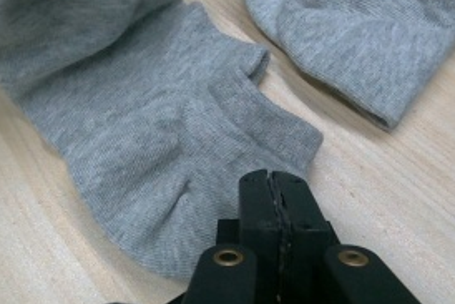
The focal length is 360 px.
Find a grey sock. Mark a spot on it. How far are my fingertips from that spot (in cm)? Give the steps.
Where the fingertips would meet: pixel (267, 198), depth: about 11.2 cm
Grey sock: pixel (128, 80), depth: about 12.8 cm
Ahead = object depth - fingertip depth = 12.8 - 11.2 = 1.6 cm
Right of the fingertips: about -4.8 cm
Down from the fingertips: about -4.1 cm
Straight-line distance = sqrt(ahead^2 + right^2 + down^2) = sqrt(1.6^2 + (-4.8)^2 + (-4.1)^2) = 6.5 cm
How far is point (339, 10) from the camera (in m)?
0.138
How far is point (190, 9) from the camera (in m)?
0.141
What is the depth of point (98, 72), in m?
0.128
